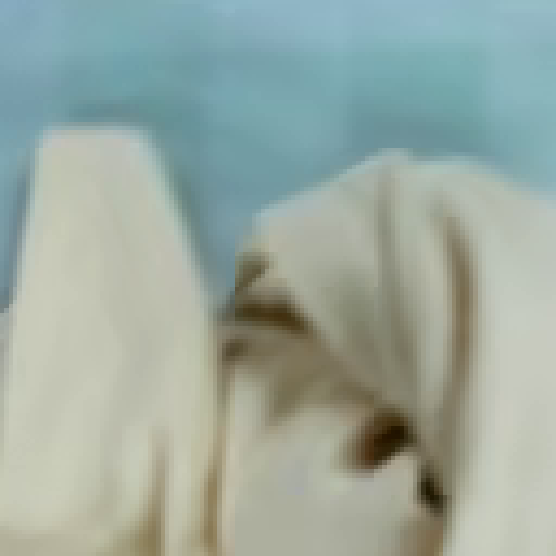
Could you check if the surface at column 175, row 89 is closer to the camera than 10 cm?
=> No
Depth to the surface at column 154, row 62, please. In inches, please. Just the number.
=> 11.2
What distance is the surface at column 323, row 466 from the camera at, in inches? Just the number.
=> 10.4
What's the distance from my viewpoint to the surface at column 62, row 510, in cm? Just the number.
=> 26.2
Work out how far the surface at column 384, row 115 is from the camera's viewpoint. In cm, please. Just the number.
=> 29.2
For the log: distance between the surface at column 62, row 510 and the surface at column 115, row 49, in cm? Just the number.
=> 12.7
